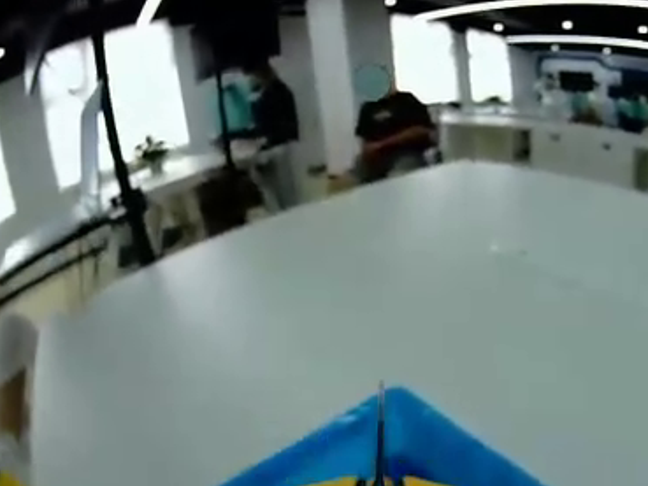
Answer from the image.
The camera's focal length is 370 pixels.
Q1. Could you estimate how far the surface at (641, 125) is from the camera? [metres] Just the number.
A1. 3.10

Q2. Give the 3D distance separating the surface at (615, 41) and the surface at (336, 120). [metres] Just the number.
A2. 4.13

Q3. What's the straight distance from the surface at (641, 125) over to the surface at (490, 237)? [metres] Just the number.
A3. 4.60

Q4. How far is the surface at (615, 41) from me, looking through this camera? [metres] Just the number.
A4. 3.41

